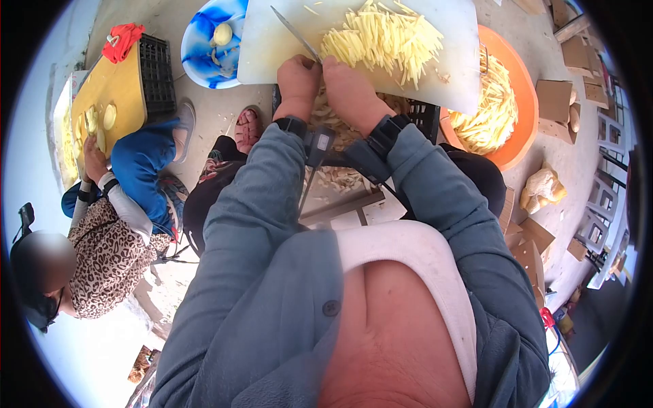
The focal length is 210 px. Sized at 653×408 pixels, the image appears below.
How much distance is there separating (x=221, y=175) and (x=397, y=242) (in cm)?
27.4

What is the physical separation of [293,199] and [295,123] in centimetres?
11.1

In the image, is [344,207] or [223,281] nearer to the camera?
[223,281]

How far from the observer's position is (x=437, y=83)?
360mm

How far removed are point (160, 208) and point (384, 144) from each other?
624mm

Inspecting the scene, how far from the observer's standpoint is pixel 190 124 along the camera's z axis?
0.621 meters

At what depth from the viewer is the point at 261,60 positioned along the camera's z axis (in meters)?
0.351

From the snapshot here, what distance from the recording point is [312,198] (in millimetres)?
763

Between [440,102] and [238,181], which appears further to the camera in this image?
[440,102]

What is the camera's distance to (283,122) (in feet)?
0.947

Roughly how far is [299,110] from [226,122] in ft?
1.635

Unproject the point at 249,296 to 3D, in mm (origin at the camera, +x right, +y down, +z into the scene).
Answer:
(-64, 86, 159)

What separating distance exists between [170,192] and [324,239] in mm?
734

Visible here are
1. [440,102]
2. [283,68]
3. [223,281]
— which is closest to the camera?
[223,281]

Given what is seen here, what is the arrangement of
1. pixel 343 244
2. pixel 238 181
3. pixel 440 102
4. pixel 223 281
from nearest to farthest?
pixel 223 281, pixel 343 244, pixel 238 181, pixel 440 102

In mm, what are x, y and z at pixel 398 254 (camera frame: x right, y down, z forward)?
(72, 54, 186)

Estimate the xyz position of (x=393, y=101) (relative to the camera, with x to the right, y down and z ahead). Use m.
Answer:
(0.197, -0.272, 0.516)

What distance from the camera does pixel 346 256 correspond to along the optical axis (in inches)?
7.50

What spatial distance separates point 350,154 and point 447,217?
153mm

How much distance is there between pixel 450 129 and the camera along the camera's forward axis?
0.472 metres

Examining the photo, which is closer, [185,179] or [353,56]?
[353,56]

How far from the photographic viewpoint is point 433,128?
0.415m

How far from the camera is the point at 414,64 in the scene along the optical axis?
1.109 ft
